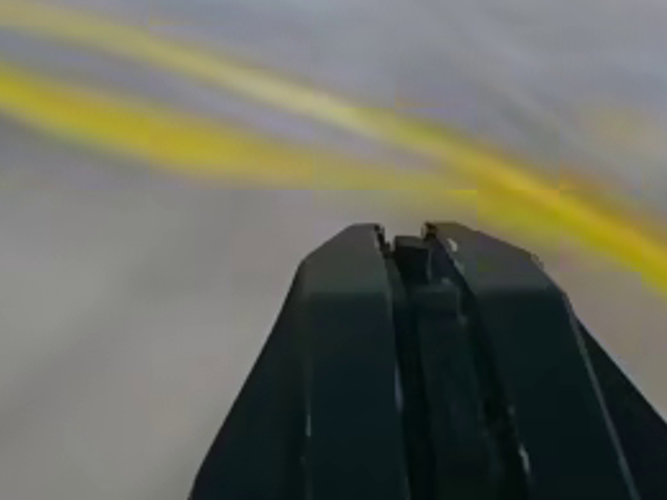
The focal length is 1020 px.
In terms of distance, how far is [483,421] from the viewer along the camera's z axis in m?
0.068

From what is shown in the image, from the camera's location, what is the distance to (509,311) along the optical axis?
0.241 ft

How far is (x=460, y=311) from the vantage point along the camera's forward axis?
0.075 metres

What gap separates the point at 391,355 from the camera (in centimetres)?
7.0

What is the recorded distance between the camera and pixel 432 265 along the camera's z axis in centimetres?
8.6

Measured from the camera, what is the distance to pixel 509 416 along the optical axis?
0.066m

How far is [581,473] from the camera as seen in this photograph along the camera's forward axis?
0.064 metres
